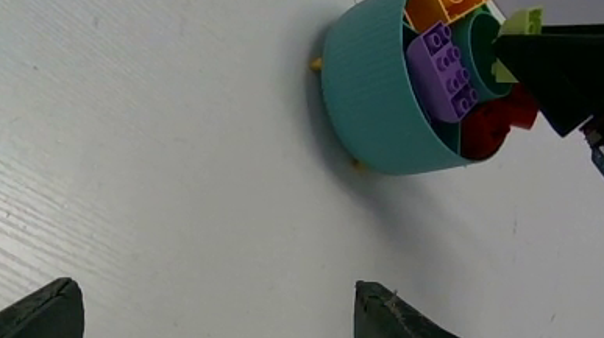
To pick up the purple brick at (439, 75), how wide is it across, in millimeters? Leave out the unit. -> 37
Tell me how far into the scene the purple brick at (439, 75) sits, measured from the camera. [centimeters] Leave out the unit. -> 40.1
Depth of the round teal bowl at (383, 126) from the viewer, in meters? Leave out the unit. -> 0.441
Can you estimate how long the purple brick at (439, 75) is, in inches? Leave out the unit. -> 2.4
